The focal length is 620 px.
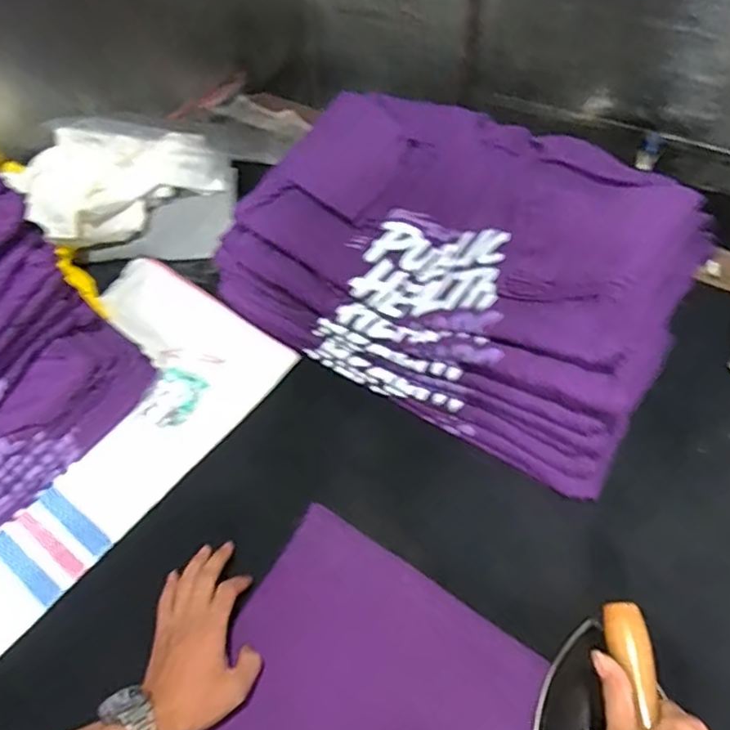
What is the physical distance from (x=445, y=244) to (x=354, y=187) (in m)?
0.140

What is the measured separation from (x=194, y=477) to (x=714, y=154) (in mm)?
1127

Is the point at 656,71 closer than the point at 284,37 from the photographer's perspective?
Yes

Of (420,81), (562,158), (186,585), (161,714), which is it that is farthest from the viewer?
(420,81)

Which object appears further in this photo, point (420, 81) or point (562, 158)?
point (420, 81)

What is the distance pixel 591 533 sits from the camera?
0.693m

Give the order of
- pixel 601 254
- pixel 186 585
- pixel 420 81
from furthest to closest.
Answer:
pixel 420 81 → pixel 601 254 → pixel 186 585

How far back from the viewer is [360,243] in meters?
0.781

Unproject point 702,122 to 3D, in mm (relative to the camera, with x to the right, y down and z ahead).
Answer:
(629, -454, 1174)

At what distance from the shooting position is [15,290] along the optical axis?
1.979 ft

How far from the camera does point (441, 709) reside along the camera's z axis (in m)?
0.558

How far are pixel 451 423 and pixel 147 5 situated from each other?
0.970 metres

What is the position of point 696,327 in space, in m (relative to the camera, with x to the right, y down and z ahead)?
(0.472, -0.054, 0.902)

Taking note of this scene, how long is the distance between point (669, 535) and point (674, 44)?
886 mm

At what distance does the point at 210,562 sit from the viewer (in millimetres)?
631

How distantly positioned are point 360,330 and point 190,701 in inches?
17.35

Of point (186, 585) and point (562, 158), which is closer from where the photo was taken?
point (186, 585)

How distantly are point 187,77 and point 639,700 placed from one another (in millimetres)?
1269

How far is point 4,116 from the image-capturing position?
979mm

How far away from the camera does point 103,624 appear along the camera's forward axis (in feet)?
2.195

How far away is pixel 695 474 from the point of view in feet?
2.261

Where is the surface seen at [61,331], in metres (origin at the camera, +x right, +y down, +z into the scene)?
(-0.341, -0.038, 0.681)

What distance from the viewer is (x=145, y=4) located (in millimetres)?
1123
